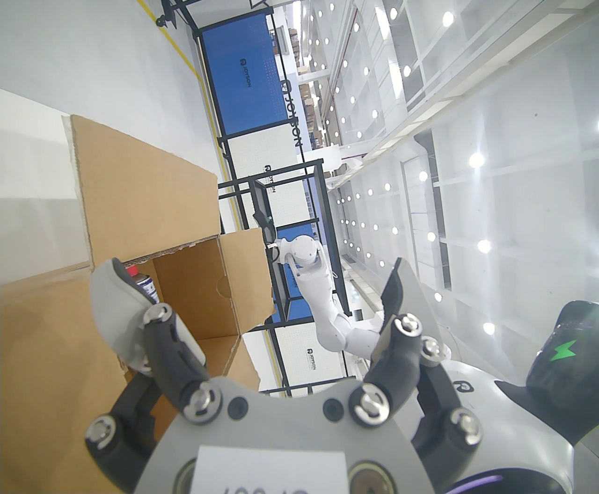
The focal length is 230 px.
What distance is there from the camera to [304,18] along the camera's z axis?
4693mm

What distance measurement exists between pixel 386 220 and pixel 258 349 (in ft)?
15.613

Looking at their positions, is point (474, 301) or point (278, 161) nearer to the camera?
point (278, 161)

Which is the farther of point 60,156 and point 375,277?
point 375,277

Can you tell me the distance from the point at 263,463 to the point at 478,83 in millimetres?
5060

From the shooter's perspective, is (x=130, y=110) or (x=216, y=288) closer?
(x=216, y=288)

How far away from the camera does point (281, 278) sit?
4.518ft

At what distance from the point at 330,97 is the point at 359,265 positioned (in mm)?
4859

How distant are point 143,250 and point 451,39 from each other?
4957 mm

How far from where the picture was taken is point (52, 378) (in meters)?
0.115

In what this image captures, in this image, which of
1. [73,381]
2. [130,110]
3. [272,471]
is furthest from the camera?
[130,110]

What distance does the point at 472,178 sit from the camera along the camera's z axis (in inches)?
141.95

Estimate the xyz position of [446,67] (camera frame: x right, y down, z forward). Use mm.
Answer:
(2534, -2913, 3292)

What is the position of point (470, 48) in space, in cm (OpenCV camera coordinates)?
(261.1, -287.1, 284.5)

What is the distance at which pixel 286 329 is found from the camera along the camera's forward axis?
10.691ft

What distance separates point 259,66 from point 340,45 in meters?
3.305

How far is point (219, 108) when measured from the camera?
9.630 feet

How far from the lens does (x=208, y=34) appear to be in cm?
275.0

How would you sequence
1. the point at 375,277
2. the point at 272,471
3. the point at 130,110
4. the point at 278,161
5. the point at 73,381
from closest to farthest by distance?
the point at 272,471, the point at 73,381, the point at 130,110, the point at 278,161, the point at 375,277

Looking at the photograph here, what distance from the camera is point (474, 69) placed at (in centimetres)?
289.9

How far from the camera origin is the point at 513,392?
0.381 meters

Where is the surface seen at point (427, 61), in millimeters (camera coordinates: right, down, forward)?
(2389, -3209, 3554)

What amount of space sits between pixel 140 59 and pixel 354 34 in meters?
5.020
